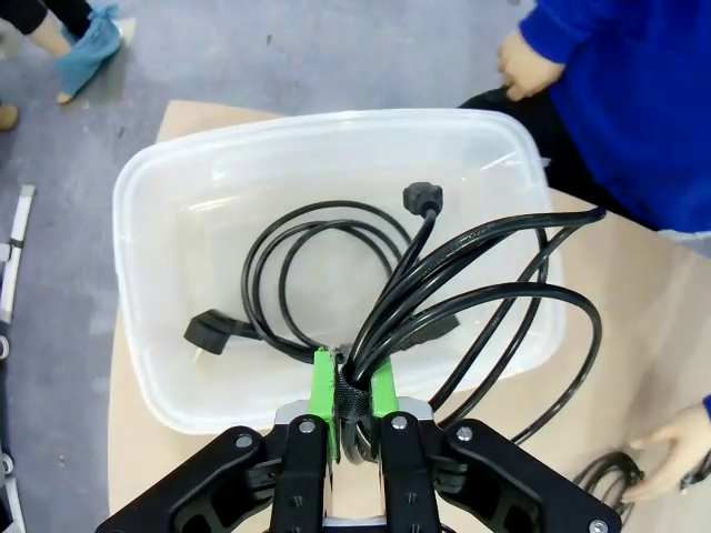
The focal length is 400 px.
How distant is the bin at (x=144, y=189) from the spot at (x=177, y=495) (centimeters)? Approx. 26.0 centimetres
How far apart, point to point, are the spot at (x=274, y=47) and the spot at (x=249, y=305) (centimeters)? Approx. 126.1 centimetres
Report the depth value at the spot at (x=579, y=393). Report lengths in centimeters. Approx. 43.0 centimetres
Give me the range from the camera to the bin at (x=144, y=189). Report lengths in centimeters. Approx. 27.6 centimetres
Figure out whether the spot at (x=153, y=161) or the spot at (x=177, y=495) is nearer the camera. The spot at (x=177, y=495)
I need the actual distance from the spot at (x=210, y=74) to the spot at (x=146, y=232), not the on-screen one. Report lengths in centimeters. Approx. 119.2 centimetres
